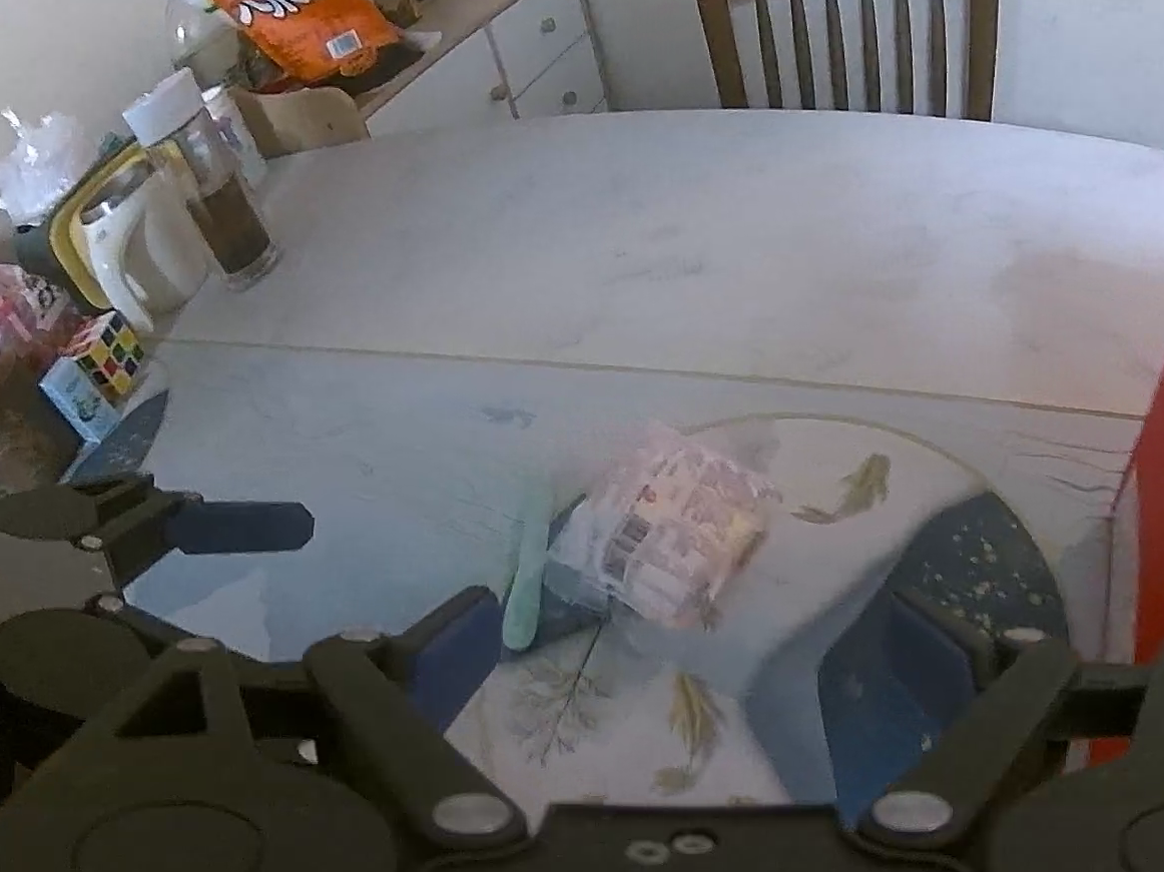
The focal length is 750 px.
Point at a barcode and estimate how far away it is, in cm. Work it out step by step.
Pixel: (636, 529)
Edges: (607, 577), (640, 518)
Size in the image = √((640 − 607)² + (577 − 518)²) = 68 px
Real size ≈ 2.7 cm
Depth = focal length × real size ÷ size in the image = 750 × 2.7 ÷ 68 = 29.8 cm
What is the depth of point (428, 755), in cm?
6.4
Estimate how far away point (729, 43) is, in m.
1.026
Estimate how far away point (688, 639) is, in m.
0.300
